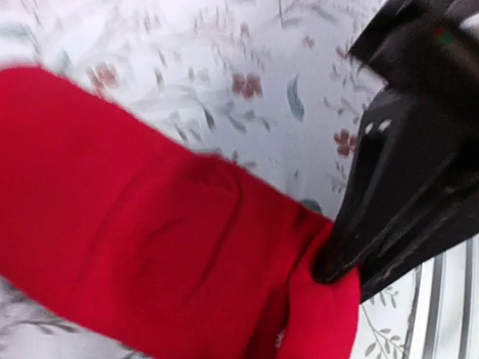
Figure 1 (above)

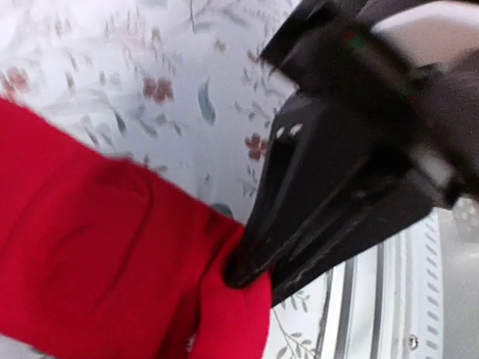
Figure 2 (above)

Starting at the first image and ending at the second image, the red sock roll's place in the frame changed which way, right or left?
left
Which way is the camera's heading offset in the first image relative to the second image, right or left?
left
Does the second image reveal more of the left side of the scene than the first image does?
no
